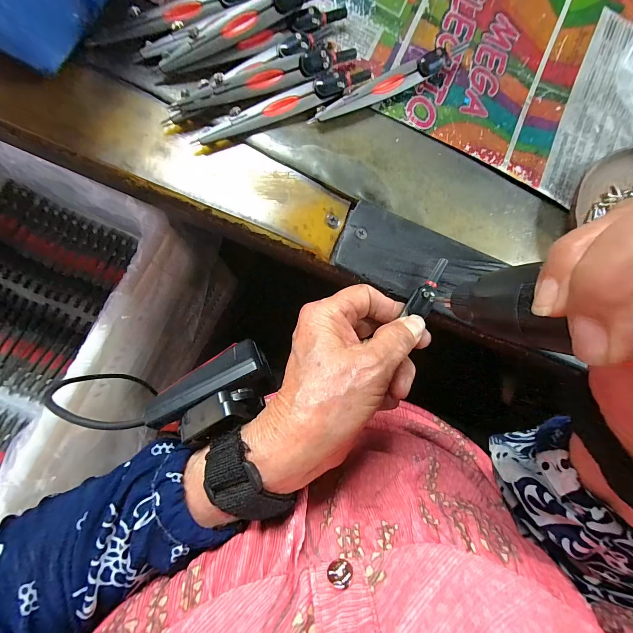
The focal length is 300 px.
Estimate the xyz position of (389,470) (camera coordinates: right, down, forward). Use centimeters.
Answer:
(5.2, 11.0, 21.6)

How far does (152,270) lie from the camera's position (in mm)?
319

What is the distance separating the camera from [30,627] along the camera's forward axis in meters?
0.143

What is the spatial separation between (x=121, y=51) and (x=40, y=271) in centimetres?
40.5

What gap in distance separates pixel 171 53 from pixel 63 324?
0.420 meters

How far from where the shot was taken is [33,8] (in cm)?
16.1

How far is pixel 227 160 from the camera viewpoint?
0.204 meters

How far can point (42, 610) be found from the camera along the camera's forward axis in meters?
0.144

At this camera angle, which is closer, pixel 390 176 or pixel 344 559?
pixel 344 559

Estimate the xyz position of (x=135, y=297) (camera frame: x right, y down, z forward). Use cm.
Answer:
(-18.7, -1.9, 31.2)

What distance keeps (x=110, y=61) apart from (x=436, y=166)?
230 mm

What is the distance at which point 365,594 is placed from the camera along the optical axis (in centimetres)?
13.5

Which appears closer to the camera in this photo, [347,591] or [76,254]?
[347,591]

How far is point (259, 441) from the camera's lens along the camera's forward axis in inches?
5.74

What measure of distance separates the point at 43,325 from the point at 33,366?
0.200ft

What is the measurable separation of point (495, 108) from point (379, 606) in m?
0.317

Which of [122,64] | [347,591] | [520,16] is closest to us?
[347,591]

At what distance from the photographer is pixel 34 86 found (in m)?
0.192

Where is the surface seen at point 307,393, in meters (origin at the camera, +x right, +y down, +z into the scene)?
(-0.005, 0.037, 0.145)

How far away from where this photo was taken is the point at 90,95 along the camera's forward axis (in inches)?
7.77

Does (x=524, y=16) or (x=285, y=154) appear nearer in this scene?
(x=285, y=154)

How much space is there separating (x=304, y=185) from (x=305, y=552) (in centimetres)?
21.7

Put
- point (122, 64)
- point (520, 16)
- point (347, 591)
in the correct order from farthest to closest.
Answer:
point (520, 16) > point (122, 64) > point (347, 591)
